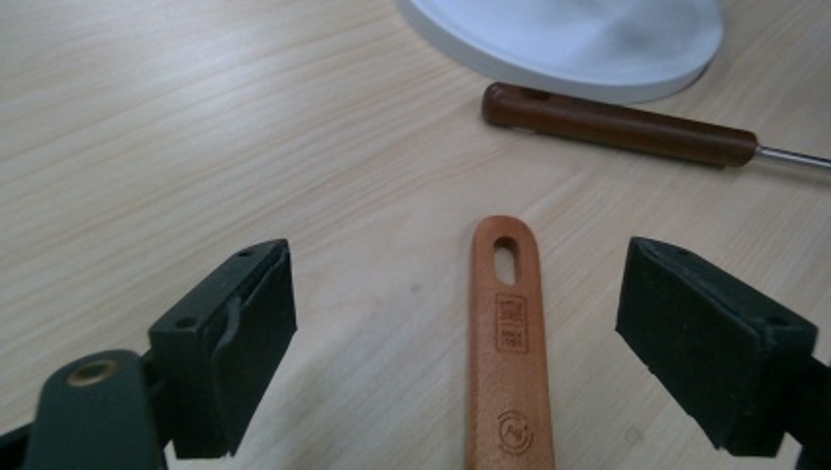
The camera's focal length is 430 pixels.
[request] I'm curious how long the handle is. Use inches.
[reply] 5.1 inches
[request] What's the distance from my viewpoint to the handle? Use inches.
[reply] 7.6 inches
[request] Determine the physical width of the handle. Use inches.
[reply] 0.7 inches
